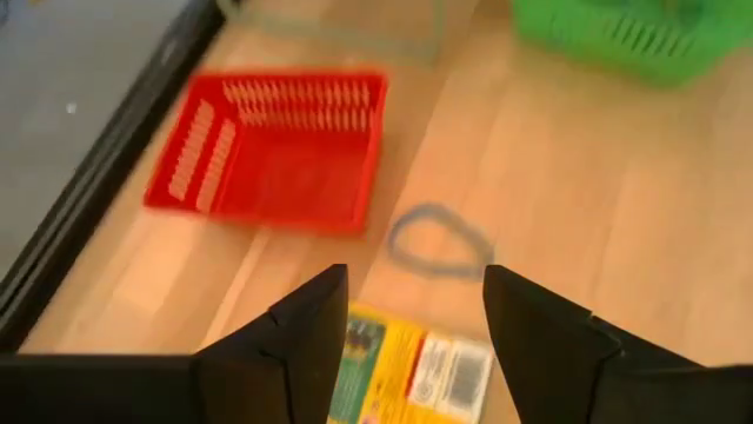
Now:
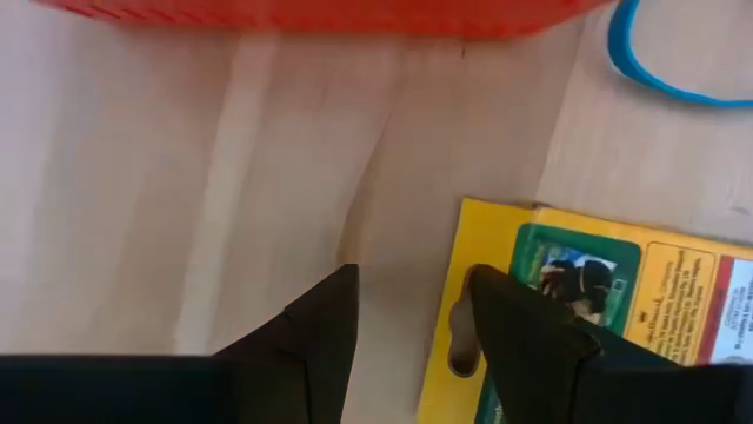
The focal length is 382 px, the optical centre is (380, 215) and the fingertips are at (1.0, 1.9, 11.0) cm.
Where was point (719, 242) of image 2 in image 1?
[424, 323]
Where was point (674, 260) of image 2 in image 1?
[401, 330]
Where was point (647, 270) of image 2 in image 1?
[389, 334]
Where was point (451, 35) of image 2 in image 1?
[332, 236]
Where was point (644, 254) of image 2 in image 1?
[388, 325]
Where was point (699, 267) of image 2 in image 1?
[411, 336]
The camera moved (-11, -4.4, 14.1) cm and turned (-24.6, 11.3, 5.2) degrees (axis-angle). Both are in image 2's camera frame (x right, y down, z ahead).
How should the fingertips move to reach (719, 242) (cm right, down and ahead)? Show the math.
Match in image 1: (424, 323)
Lens distortion: small
Corrected for the turn = (424, 323) rotated by (24.6, -11.3, -5.2) degrees = (349, 155)
Parallax in x = 349 - 719 = -370 px
Pixels from centre = 349 - 380 = -31 px
Depth = (focal length * move right - pixels from centre * move ahead) / parallax = (382 * (-11) - (-31) * 14.1) / (-370) = (-4202 - (-437.1)) / (-370) = -3764.9 / (-370) = 10.2 cm
Right of the camera = (x - centre x) * depth / focal length = (719 - 380) * 10.2 / 382 = 9.1 cm
Down from the camera = (y - centre y) * depth / focal length = (242 - 215) * 10.2 / 382 = 0.7 cm
Offset = (right, down, depth) - fingertips = (9.1, 0.7, 10.2) - (1.0, 1.9, 11.0) = (8.1, -1.2, -0.8) cm
Is that point where the fingertips would close? no
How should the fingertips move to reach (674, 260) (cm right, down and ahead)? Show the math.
Match in image 1: (401, 330)
Lens distortion: small
Corrected for the turn = (401, 330) rotated by (24.6, -11.3, -5.2) degrees = (327, 163)
Parallax in x = 327 - 674 = -347 px
Pixels from centre = 327 - 380 = -53 px
Depth = (focal length * move right - pixels from centre * move ahead) / parallax = (382 * (-11) - (-53) * 14.1) / (-347) = (-4202 - (-747.3)) / (-347) = -3454.7 / (-347) = 10.0 cm
Right of the camera ≈ 7.8 cm
Down from the camera ≈ 1.2 cm
Offset = (right, down, depth) - fingertips = (7.8, 1.2, 10.0) - (1.0, 1.9, 11.0) = (6.8, -0.7, -1.0) cm
Is that point where the fingertips would close? no
